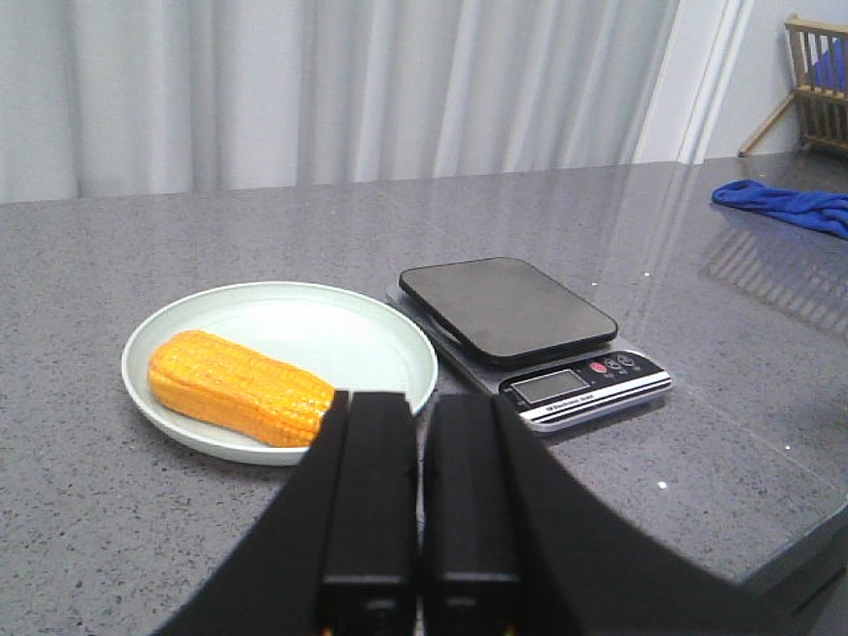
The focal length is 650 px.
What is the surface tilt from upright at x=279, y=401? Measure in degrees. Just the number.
61
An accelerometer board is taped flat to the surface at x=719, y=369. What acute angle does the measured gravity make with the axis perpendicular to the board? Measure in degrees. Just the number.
0
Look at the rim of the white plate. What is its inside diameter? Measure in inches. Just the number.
8
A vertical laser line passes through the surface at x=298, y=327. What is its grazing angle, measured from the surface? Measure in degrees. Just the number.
78
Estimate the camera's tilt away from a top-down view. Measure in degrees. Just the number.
61
